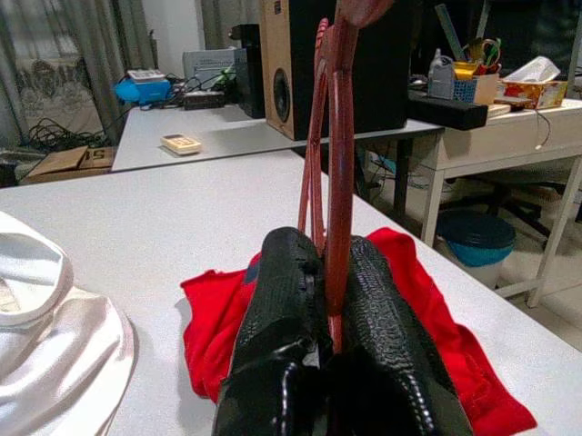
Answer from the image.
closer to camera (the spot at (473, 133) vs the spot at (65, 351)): the spot at (65, 351)
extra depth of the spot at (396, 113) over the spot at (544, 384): 599 millimetres
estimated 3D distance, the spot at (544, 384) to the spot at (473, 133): 770 millimetres
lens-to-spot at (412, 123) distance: 875 millimetres
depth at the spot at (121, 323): 272 millimetres
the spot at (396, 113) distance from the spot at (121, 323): 736 millimetres
